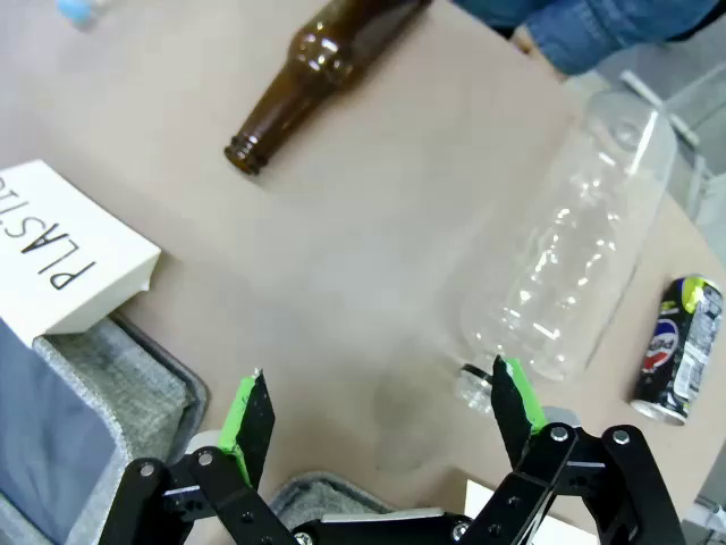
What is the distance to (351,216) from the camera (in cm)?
20.1

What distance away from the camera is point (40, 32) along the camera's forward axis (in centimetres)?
18.5

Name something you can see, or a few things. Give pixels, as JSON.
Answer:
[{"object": "big clear plastic bottle", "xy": [567, 261]}]

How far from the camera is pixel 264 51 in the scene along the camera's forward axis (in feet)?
0.664

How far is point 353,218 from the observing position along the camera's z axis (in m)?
0.201
